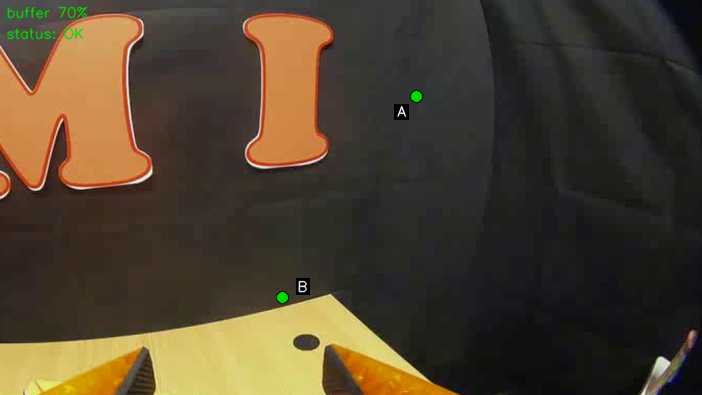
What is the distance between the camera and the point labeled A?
69.5 centimetres.
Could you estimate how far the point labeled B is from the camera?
67.8 centimetres.
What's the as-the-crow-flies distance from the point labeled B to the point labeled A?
56.9 centimetres.
